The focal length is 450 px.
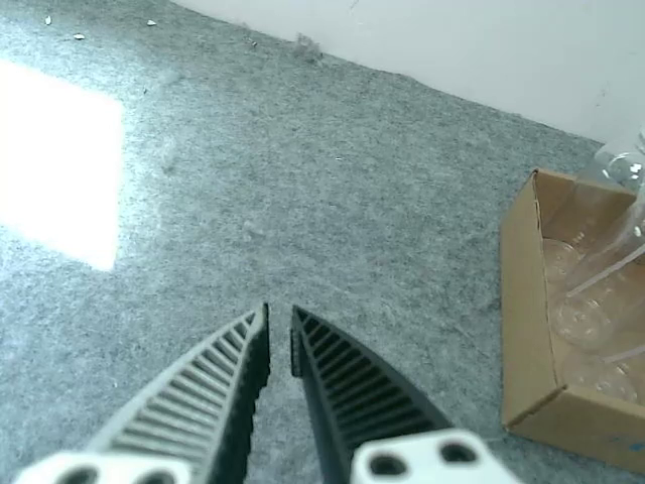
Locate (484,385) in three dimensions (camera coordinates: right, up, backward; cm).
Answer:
(9.8, -8.5, -27.5)

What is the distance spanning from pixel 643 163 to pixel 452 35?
0.913 feet

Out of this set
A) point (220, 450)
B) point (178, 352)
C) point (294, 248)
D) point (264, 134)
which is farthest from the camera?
point (264, 134)

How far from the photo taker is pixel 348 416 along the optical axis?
0.09 m

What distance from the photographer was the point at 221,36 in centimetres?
54.6

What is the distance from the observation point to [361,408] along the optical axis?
0.09 metres

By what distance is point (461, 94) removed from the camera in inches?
19.84

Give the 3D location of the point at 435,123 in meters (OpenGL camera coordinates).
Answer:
(0.116, 0.123, -0.464)

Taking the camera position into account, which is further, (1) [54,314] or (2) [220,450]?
(1) [54,314]

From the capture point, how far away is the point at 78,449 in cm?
22.7

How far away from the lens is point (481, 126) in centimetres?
46.9

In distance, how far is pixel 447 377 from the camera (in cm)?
27.6

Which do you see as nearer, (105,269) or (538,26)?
(105,269)

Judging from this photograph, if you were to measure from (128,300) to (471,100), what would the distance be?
408 mm

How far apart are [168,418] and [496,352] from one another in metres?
0.25

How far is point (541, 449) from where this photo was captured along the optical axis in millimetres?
253

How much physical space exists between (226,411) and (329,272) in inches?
9.21

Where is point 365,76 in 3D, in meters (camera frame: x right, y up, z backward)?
(0.049, 0.190, -0.513)

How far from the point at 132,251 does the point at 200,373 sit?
24.2 centimetres

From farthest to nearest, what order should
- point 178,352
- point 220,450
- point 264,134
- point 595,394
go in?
1. point 264,134
2. point 178,352
3. point 595,394
4. point 220,450

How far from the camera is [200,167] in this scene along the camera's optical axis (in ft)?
1.25

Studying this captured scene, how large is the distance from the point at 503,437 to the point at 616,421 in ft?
0.20

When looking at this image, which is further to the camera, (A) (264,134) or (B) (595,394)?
(A) (264,134)
